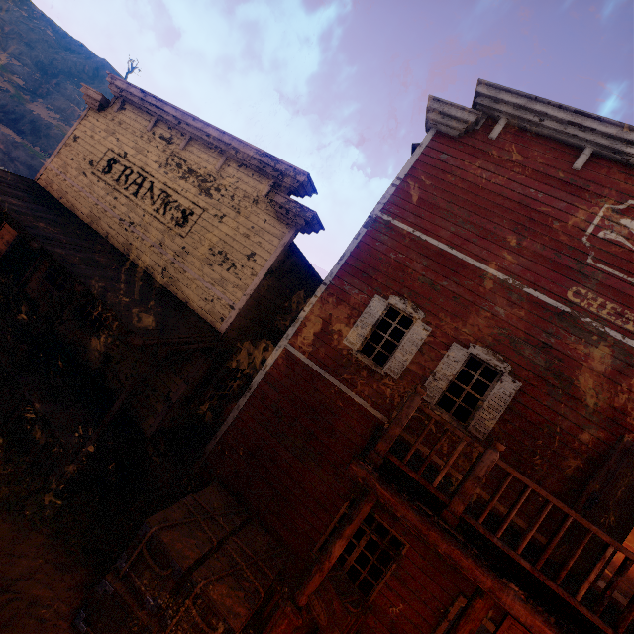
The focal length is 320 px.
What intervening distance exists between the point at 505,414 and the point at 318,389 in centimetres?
389

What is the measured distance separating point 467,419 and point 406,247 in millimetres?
4045

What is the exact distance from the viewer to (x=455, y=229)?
7.37m

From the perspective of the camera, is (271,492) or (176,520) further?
(271,492)

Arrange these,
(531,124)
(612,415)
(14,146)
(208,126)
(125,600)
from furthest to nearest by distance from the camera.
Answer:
(14,146), (208,126), (531,124), (612,415), (125,600)

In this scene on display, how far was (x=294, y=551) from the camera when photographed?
683cm

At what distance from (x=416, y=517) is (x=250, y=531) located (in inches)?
162

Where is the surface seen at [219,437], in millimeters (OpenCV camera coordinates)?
(-2390, 2949, 7766)

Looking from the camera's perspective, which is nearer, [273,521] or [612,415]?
[612,415]

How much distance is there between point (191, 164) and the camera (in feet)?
31.9

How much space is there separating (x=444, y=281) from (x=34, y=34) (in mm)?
69703

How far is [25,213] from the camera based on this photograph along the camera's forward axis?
331 inches

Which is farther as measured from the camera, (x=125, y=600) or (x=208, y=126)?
(x=208, y=126)

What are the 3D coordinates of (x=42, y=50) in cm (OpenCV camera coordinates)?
(-3935, -3821, 4538)

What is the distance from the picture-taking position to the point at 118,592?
15.6 ft

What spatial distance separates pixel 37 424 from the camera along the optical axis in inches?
267

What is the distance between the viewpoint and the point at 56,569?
5.32 m

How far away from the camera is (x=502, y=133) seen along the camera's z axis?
7.55 m

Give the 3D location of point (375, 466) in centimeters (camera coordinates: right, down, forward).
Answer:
(71, 181, 384)

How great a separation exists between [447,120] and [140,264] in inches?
363

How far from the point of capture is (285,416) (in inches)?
294

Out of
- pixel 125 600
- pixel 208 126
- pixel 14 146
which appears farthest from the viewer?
pixel 14 146

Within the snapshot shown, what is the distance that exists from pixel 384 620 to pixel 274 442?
3.95 metres
